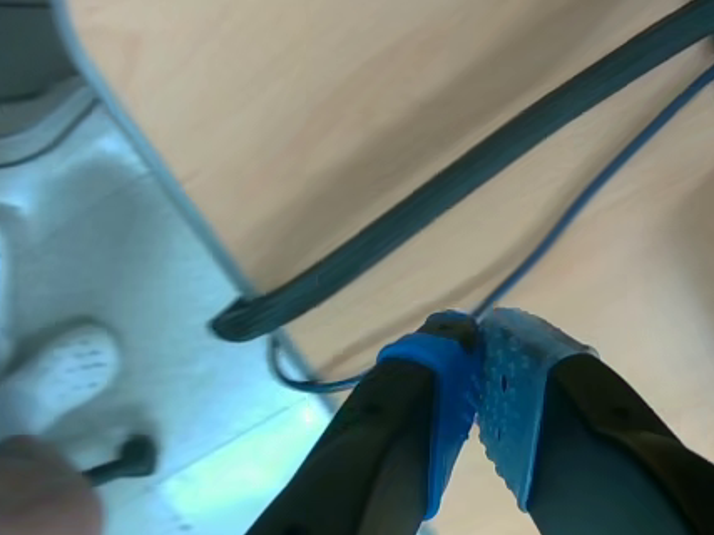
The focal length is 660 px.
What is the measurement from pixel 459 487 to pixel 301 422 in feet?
2.701

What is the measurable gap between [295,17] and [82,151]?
81.5 cm

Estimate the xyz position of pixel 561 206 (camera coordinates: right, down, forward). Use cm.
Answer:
(9.6, -2.9, 30.6)

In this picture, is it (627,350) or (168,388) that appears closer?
(627,350)

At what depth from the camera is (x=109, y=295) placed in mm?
1075

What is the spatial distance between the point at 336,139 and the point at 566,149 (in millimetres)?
104

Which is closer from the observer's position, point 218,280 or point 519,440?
point 519,440

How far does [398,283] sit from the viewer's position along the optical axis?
1.046 ft

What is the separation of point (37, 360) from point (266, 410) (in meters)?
0.367

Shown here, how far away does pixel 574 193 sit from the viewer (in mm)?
304

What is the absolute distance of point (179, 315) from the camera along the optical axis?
3.557 feet

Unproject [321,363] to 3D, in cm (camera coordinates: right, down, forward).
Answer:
(-1.7, 4.9, 33.3)

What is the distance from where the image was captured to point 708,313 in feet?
1.056

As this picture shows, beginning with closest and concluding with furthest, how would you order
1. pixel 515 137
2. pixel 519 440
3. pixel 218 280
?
pixel 519 440 < pixel 515 137 < pixel 218 280

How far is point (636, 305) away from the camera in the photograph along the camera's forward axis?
1.053 ft

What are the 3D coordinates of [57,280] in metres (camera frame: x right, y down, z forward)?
(-0.464, 0.021, 1.068)

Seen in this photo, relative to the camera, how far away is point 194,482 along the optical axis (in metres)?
1.184

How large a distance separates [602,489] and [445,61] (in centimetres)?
23.6

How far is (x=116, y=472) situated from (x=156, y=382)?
0.169 metres

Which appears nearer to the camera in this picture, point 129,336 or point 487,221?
point 487,221

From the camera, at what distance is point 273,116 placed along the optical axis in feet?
0.972

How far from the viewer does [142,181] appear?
3.344 ft

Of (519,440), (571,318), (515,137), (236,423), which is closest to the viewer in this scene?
(519,440)
